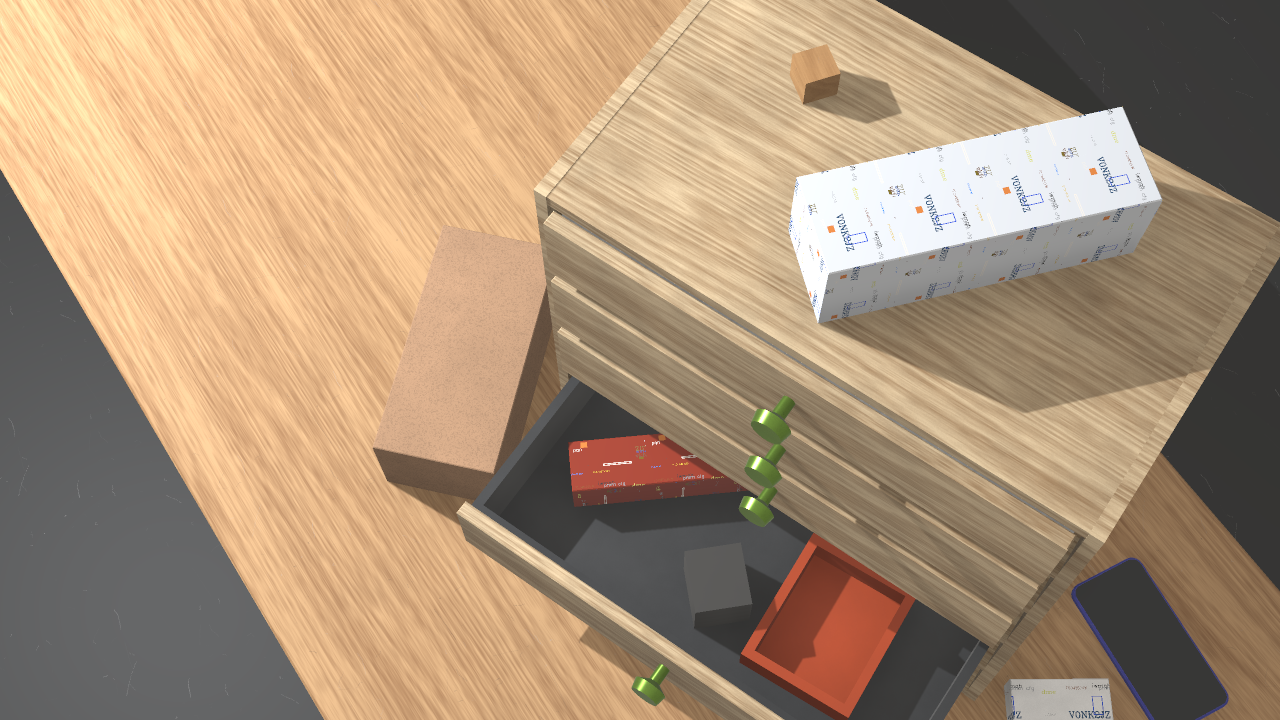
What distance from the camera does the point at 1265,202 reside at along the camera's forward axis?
2.572 metres

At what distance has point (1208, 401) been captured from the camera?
243.4 cm

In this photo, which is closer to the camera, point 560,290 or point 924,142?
point 924,142

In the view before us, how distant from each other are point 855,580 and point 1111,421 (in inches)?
14.18

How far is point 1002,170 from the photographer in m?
1.012

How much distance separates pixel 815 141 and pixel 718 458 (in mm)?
278

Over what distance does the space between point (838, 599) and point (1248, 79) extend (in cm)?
171.1

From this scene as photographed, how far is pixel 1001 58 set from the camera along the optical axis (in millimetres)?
2687

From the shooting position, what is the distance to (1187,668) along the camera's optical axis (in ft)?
4.564

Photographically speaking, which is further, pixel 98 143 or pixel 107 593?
pixel 107 593

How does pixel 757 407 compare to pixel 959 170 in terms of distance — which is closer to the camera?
pixel 959 170

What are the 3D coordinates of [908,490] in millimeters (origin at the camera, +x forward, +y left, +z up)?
(1077, -177, -86)

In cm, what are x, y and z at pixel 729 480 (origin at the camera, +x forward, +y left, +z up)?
(133.6, -7.3, -9.9)

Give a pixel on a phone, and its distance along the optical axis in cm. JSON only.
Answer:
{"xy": [1148, 644], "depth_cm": 140.0}

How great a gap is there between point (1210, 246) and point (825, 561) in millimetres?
422

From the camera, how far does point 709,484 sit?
134.0cm

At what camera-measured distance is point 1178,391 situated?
1.026 metres

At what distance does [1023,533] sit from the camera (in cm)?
101.8
